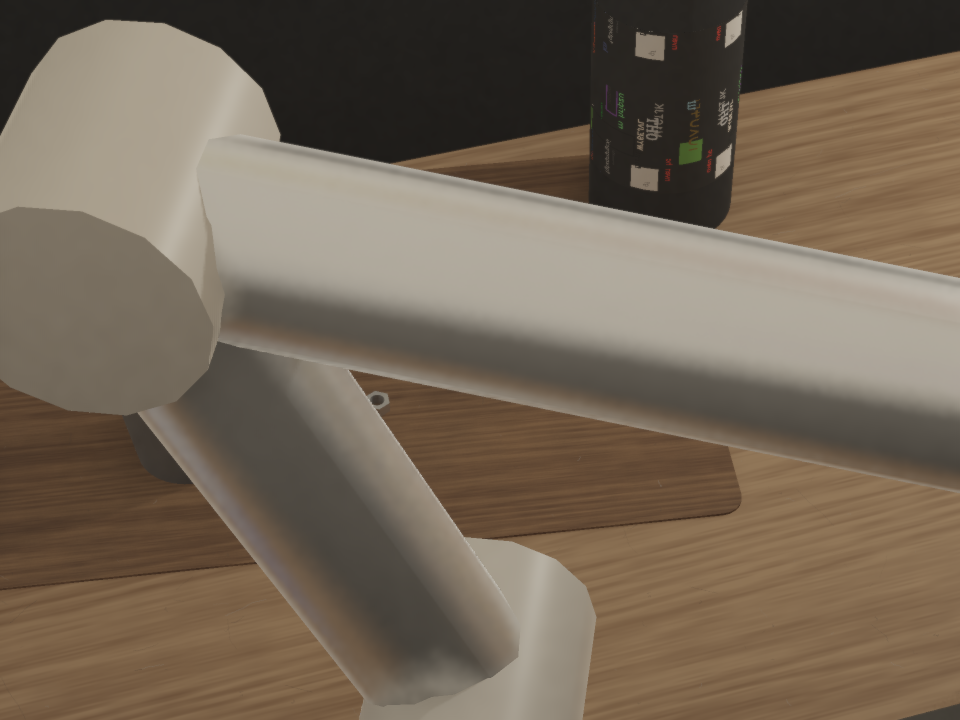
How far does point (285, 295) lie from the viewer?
0.633 meters

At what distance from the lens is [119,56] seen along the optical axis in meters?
0.654

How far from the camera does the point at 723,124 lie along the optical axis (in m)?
1.200

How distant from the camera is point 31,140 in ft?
2.067

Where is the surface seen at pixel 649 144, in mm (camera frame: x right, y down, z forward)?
(98, -125, 1194)

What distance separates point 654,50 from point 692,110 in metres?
0.049

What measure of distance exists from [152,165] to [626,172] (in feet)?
2.044

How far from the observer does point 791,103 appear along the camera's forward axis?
1345mm

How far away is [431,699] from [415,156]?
3.099ft

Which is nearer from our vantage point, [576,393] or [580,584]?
[576,393]

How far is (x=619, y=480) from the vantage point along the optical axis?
43.72 inches

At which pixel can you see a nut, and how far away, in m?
(381, 400), 1.154 m

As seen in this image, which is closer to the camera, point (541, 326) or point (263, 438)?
point (541, 326)

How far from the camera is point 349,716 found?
1.006 m

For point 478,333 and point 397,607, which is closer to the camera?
point 478,333

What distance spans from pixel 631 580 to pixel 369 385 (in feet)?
0.659

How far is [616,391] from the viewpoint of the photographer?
0.635 meters

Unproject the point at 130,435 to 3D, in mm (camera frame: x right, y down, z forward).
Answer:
(-188, 41, 1108)
